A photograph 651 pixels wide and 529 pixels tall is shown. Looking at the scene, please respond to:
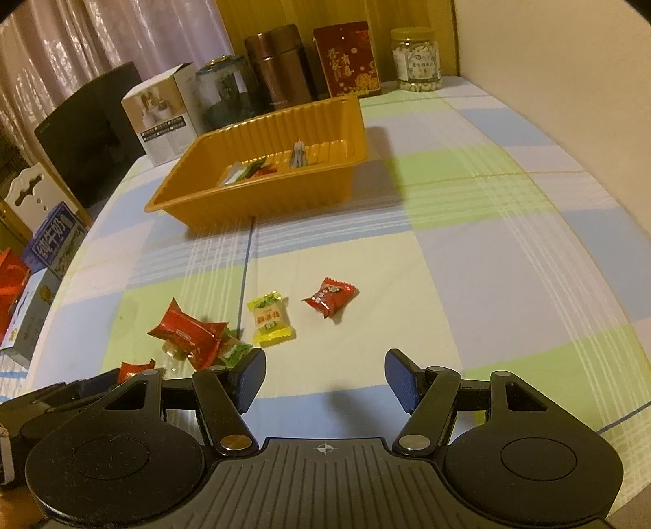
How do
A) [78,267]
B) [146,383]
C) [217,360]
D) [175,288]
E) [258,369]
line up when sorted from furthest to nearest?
[78,267]
[175,288]
[217,360]
[258,369]
[146,383]

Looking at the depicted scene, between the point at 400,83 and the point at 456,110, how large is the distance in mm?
170

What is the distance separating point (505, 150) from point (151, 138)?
2.151ft

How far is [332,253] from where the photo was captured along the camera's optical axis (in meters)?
0.293

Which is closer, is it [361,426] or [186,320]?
[361,426]

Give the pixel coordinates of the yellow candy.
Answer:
(268, 320)

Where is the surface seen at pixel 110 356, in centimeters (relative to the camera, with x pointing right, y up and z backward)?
(-24.2, -8.4, -27.0)

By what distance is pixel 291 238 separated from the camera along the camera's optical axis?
31.9 centimetres

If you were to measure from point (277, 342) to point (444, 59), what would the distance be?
2.389ft

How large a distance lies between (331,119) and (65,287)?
52.1cm

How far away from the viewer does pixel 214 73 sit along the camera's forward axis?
1.494ft

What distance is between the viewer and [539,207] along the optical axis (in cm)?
27.0

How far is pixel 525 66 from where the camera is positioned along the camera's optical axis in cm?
33.4

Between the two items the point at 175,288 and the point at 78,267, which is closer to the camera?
the point at 175,288

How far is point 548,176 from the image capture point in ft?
0.976

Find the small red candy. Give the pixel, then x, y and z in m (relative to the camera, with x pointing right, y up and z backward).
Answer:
(330, 300), at (0.003, -0.015, -0.241)

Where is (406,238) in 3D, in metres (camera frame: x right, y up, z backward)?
(0.076, 0.042, -0.283)

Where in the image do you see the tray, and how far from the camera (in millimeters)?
(265, 195), 318 millimeters

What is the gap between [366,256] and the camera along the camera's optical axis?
0.919 ft

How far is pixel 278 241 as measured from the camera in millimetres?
322
